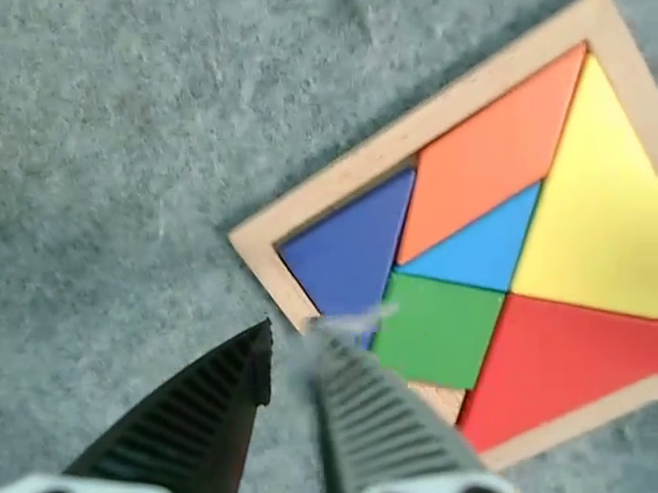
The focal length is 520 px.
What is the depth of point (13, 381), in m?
0.197
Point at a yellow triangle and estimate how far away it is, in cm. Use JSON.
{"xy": [590, 255], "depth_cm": 15.2}
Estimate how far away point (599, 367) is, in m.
0.163
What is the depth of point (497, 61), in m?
0.138
